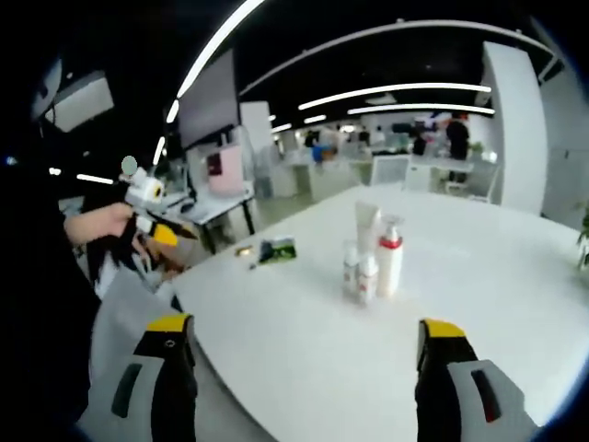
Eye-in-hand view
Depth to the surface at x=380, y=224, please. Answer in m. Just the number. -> 0.33
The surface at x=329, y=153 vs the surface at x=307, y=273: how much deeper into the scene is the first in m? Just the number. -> 2.67
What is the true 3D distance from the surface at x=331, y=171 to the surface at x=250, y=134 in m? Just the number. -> 2.62
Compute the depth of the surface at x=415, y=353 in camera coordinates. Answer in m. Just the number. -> 0.23
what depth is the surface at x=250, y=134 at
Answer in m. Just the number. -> 4.24
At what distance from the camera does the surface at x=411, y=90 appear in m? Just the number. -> 3.38
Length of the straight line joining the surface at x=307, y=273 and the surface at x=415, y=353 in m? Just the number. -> 0.32
